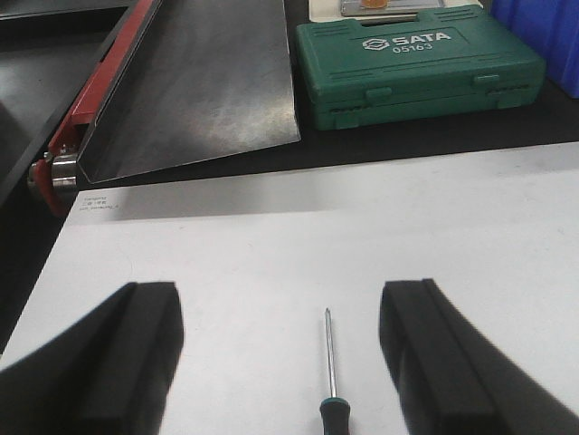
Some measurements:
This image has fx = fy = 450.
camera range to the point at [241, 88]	75 cm.
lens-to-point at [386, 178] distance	64 cm.
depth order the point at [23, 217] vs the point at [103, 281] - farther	The point at [23, 217].
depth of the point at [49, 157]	72 cm.
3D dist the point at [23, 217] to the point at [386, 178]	55 cm.
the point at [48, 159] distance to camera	71 cm.
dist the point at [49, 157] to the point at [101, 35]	82 cm.
